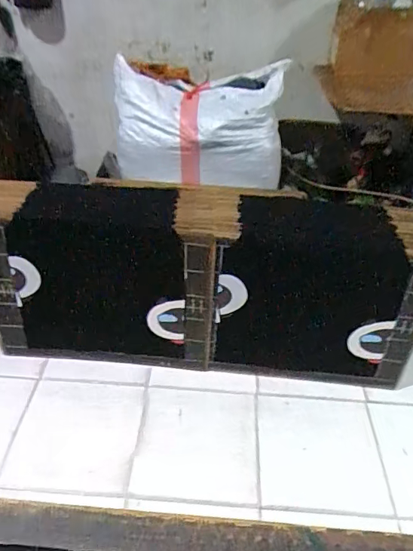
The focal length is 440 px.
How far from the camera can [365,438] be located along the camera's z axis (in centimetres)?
146.7

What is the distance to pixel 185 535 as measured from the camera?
515 millimetres

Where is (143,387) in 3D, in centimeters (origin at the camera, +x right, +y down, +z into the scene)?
(-23.2, 41.3, 160.6)

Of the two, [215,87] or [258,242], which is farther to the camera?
[215,87]

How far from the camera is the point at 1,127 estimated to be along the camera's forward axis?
1731 mm

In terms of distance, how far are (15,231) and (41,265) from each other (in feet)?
0.46

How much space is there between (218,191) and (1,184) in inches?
29.28

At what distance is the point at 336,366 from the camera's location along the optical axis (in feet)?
5.25

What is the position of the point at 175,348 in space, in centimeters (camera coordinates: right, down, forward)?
(-11.8, 27.5, 164.5)

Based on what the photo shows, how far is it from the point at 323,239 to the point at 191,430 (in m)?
0.78

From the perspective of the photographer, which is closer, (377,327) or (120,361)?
(377,327)

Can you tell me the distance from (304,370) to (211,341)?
0.36m

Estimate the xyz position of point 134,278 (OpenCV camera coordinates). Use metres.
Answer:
(-0.250, 0.009, 1.512)

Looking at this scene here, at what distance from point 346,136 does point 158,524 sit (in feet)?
6.80

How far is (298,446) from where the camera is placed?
4.645ft

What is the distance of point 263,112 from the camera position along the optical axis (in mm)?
1422

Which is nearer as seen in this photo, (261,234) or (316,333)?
(261,234)

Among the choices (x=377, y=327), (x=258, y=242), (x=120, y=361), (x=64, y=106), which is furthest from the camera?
(x=64, y=106)

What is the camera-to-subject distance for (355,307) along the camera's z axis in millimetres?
1486

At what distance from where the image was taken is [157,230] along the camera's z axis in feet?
4.56

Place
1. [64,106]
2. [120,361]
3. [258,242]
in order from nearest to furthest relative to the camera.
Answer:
[258,242] → [120,361] → [64,106]

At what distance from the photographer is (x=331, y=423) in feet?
4.90

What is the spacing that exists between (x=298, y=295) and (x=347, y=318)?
0.19 m
